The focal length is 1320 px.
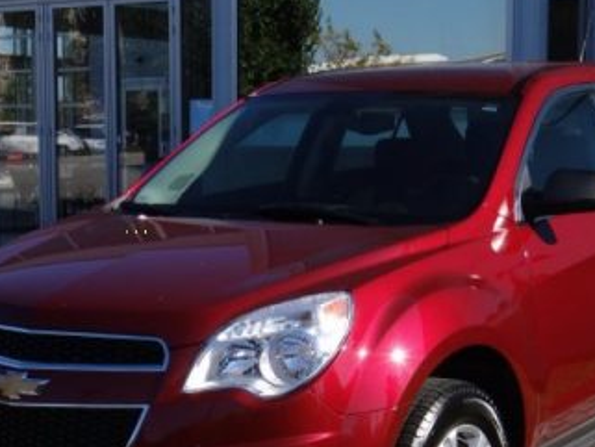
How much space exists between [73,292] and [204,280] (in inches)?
16.5

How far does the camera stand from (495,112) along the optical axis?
5123 mm

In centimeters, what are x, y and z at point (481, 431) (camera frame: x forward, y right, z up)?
(433, 61, -69)

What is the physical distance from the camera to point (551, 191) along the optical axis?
4.75 m

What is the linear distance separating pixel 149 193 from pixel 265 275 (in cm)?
165

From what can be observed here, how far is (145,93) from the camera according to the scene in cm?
1459

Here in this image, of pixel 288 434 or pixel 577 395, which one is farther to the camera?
pixel 577 395

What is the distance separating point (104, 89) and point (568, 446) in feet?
35.1

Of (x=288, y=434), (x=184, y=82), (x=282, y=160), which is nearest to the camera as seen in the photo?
(x=288, y=434)

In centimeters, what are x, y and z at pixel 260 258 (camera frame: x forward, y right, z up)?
(427, -12, -11)

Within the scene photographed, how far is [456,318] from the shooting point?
4.22 metres

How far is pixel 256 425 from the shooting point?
373 cm

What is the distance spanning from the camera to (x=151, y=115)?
47.8 feet

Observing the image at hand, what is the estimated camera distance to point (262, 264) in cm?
420

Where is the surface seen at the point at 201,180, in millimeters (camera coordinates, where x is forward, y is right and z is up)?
(5549, -401, 176)

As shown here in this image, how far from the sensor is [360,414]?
12.5 ft

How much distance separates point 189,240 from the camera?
15.1 feet

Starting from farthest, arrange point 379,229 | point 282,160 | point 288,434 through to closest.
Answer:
point 282,160 > point 379,229 > point 288,434

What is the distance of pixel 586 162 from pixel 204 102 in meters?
8.63

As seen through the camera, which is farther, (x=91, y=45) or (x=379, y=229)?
(x=91, y=45)

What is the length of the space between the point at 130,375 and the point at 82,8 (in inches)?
466

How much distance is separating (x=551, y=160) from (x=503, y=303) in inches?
35.5
